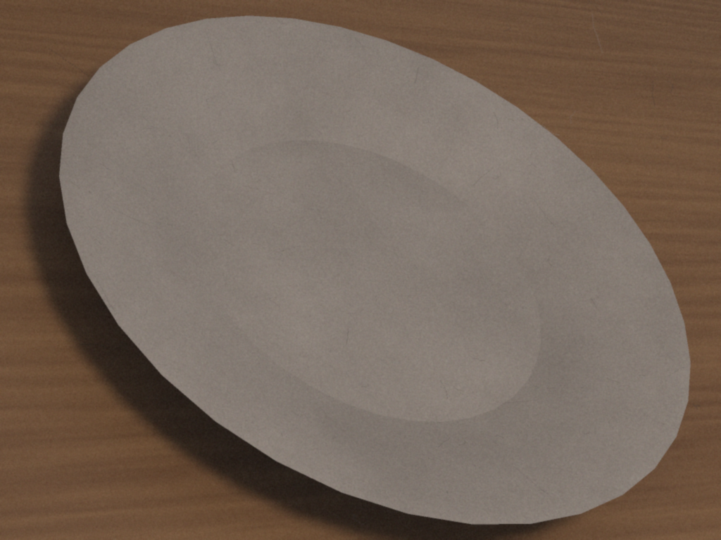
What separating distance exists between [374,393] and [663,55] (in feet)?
0.858

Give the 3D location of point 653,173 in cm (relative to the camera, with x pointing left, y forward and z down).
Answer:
(-10.4, 48.1, -3.4)

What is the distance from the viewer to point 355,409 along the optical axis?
0.338 metres

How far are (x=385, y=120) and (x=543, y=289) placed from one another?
0.238 feet

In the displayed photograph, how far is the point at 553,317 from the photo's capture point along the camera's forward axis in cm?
39.3

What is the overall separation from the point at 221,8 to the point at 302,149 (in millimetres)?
70

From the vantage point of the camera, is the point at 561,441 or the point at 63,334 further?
the point at 561,441

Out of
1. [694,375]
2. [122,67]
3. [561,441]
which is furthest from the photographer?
[694,375]

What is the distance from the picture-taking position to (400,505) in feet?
0.998

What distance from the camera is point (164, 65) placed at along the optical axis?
15.11 inches

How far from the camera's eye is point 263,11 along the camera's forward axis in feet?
1.484

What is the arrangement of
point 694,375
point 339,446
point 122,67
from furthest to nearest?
1. point 694,375
2. point 122,67
3. point 339,446

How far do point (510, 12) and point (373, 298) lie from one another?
192 mm

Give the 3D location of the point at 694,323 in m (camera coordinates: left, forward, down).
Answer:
(-0.105, 0.429, 0.017)

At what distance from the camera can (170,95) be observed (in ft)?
1.247

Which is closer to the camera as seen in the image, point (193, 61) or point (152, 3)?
point (193, 61)

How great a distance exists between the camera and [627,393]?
1.213ft

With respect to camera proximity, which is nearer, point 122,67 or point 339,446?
point 339,446

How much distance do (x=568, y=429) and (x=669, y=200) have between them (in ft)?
0.480

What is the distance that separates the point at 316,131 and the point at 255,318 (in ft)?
0.276

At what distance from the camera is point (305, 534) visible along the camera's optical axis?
0.312 m

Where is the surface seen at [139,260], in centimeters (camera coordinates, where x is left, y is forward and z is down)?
(5.4, 33.1, -0.2)

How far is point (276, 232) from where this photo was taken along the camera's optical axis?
1.223 ft
